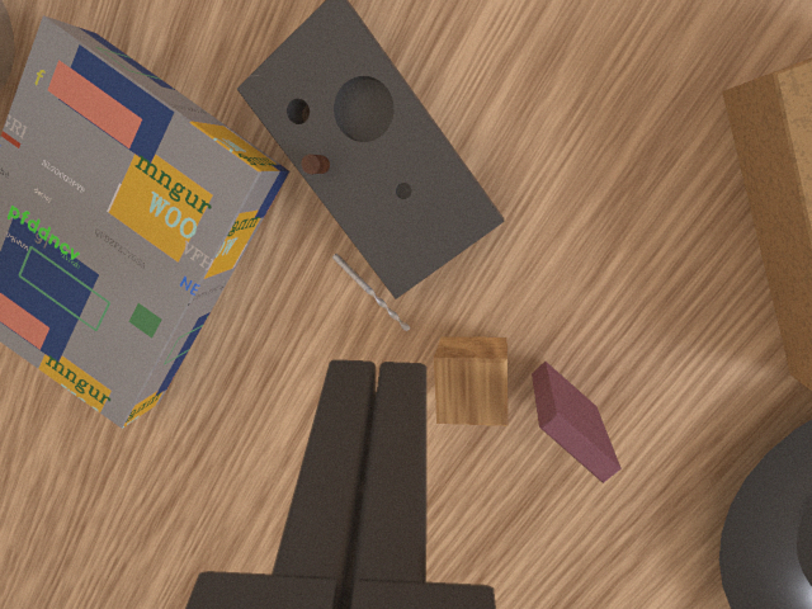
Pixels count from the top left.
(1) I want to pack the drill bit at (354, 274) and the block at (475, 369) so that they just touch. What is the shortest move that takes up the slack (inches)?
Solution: 0.6
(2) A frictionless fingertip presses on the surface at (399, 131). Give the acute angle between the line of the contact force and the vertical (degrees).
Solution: 0
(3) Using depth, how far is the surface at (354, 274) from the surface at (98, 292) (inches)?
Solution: 4.7
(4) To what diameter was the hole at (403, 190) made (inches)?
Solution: 0.3
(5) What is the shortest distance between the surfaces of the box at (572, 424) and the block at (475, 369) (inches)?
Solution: 0.4
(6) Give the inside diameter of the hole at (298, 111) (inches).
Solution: 0.4
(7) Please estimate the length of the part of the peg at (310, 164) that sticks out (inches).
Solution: 0.5
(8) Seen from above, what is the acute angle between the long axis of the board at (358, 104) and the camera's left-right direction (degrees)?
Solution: 52
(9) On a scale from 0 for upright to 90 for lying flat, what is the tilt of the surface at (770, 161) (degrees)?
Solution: 0
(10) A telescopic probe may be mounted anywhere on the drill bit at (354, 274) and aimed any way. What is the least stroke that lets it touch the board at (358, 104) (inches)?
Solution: 0.4
